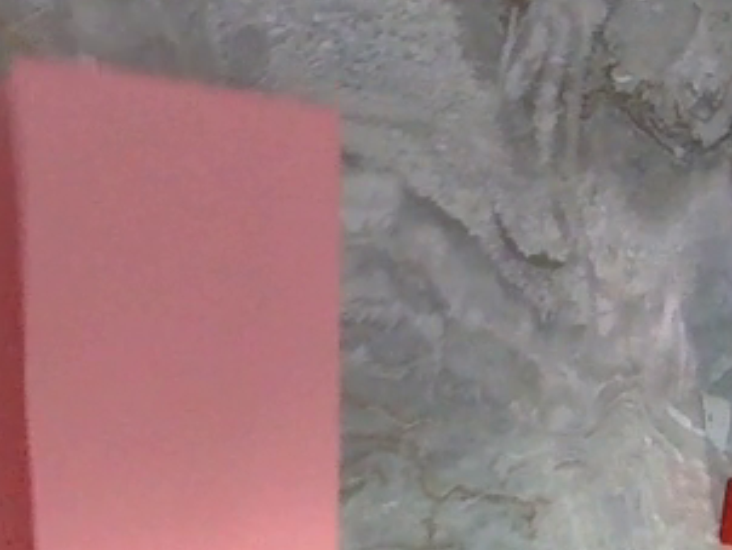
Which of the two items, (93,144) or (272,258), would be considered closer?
(93,144)

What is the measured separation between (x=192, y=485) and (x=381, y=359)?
0.241 ft

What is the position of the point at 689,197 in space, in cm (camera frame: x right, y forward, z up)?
(11.5, 36.4, 2.7)

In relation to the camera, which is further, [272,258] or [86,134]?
[272,258]

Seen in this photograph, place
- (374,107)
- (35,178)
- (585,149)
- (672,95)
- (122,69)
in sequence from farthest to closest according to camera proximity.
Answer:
(672,95) → (585,149) → (374,107) → (122,69) → (35,178)

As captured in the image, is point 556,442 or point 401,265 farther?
point 556,442

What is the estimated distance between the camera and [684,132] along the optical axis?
0.355 metres

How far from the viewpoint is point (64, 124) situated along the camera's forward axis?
0.520ft

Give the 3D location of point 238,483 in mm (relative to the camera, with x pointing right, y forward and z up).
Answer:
(-27, 197, -44)

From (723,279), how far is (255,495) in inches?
10.08

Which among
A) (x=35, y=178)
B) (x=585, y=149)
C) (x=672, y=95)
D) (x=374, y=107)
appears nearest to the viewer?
(x=35, y=178)

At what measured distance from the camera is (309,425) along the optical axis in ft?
0.696

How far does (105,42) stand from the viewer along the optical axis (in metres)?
0.176

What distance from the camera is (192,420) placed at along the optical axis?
0.606ft

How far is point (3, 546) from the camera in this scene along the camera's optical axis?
0.163 metres

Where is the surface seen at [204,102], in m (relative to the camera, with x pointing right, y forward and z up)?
(-0.031, 0.183, 0.033)

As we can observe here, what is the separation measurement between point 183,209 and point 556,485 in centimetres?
18.6

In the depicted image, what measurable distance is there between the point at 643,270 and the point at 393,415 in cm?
13.3

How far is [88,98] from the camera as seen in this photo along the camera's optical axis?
0.162 m

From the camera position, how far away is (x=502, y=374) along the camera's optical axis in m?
0.287

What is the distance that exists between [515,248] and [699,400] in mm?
148

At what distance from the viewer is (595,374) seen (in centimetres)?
32.7

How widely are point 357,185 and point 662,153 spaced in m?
0.155
